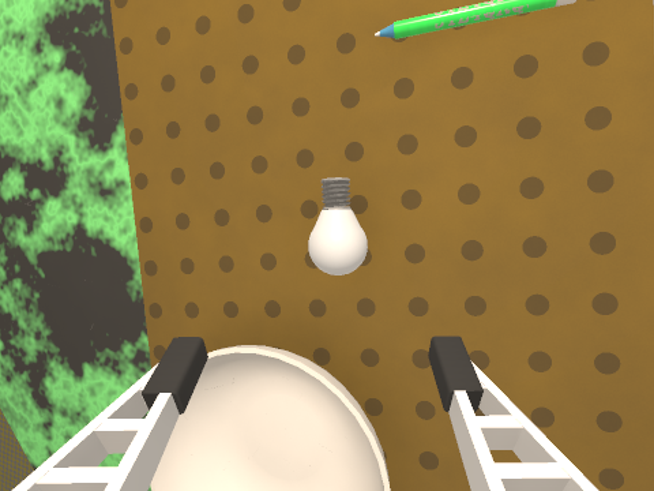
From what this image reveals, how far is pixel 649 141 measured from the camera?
155 mm

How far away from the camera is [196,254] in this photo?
0.780ft

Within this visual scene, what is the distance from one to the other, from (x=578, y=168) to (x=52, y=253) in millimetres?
370

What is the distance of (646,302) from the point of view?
0.523 feet

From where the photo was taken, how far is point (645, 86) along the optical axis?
15.4 centimetres

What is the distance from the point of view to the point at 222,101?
22.3 centimetres

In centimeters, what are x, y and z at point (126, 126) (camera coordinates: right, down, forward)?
(-14.5, -8.6, 24.8)

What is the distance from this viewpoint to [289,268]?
0.713 ft

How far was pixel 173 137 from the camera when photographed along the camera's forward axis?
0.236 metres

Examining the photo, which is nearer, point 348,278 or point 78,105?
point 348,278

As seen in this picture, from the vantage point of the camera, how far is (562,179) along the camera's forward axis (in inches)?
6.58

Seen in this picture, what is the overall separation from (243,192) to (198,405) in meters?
0.145

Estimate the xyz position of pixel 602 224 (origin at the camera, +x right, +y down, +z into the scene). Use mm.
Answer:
(141, -11, 163)

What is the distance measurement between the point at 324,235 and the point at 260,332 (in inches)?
3.67

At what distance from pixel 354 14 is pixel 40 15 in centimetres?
24.8
